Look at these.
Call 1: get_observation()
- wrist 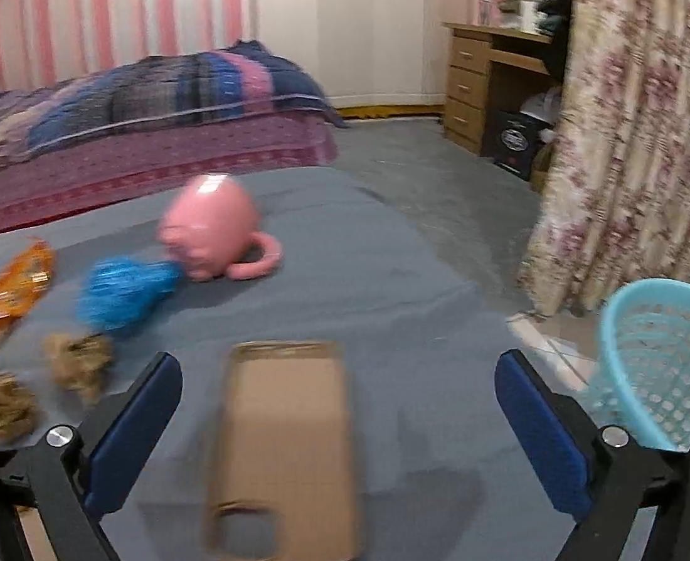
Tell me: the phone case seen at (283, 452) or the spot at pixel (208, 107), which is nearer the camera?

the phone case seen at (283, 452)

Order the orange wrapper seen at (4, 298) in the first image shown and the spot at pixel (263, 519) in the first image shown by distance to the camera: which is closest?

the spot at pixel (263, 519) in the first image shown

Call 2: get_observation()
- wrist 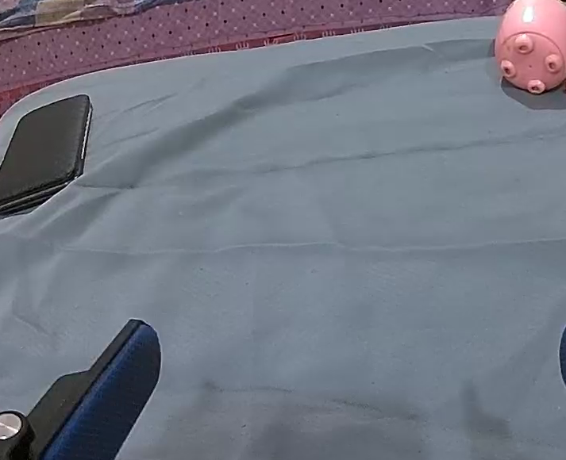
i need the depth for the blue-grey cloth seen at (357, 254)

0.250 m

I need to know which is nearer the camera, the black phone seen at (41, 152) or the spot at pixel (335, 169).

the spot at pixel (335, 169)

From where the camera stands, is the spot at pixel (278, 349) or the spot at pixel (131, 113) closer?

the spot at pixel (278, 349)

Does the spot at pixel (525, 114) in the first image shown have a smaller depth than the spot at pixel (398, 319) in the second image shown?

no

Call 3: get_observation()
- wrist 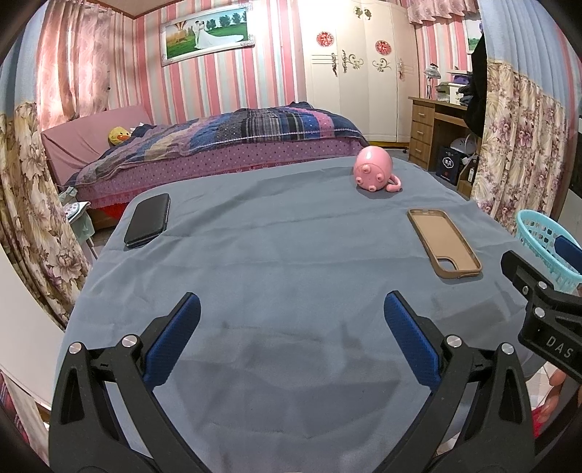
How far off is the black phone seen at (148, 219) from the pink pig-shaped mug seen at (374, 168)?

0.417 m

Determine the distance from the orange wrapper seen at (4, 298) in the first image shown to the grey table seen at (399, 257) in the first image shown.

0.383 m

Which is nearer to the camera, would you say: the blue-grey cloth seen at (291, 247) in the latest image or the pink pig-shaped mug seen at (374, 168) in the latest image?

the blue-grey cloth

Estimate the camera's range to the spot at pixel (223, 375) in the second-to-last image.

0.207 m

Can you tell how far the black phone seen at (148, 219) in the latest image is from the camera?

0.345 m

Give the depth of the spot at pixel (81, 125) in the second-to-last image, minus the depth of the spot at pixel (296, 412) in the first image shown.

0.176 m

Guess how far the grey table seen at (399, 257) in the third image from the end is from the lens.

0.344 m

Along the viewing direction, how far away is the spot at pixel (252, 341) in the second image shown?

0.219 m

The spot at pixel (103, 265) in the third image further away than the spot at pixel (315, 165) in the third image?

no

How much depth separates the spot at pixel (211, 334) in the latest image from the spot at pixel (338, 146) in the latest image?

1.030 m

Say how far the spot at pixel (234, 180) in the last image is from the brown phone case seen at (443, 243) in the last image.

0.416 m

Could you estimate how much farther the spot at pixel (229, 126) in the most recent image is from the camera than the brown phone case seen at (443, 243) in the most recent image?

0.941 m

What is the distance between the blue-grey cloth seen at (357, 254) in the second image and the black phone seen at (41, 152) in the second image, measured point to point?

0.278 m

